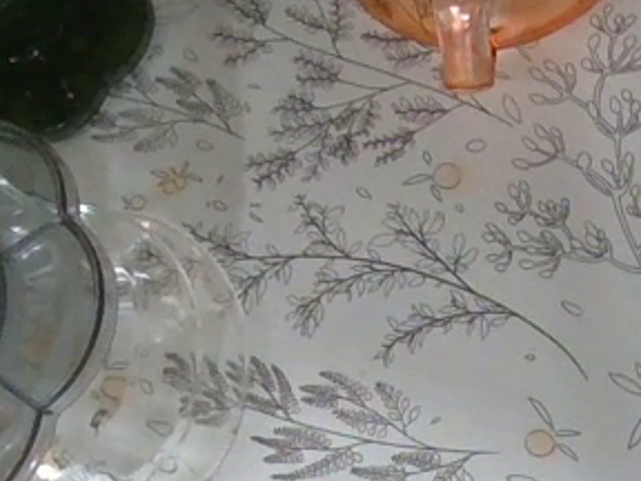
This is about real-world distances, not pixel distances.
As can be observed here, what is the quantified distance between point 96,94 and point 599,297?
0.191 metres

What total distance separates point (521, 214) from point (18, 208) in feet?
0.501

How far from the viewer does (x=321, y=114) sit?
0.989 feet

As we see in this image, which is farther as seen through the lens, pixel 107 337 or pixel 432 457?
pixel 432 457

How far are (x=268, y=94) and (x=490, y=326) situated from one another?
11.4cm

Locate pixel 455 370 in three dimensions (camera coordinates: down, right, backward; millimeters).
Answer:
(40, 41, -264)

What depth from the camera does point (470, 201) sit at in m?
0.278

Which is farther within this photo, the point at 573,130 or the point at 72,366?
the point at 573,130

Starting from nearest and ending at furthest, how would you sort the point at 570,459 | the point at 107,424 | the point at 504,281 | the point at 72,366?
1. the point at 72,366
2. the point at 570,459
3. the point at 504,281
4. the point at 107,424

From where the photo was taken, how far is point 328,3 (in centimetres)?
31.3

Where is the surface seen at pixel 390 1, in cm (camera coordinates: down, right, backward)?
(-8.2, 2.4, -29.8)

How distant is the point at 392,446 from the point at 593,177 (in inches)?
4.12

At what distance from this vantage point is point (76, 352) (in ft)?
0.610

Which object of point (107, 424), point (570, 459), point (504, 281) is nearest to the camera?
point (570, 459)

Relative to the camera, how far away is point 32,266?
0.608 feet

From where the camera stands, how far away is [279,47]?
314mm

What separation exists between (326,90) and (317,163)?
27 mm

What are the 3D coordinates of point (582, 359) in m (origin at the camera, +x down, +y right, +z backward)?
(0.036, 0.078, -0.255)

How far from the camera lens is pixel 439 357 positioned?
267 millimetres

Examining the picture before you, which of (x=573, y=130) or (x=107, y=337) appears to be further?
(x=573, y=130)

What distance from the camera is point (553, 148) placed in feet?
0.908

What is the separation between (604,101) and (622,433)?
0.105m

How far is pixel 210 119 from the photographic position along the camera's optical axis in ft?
1.024
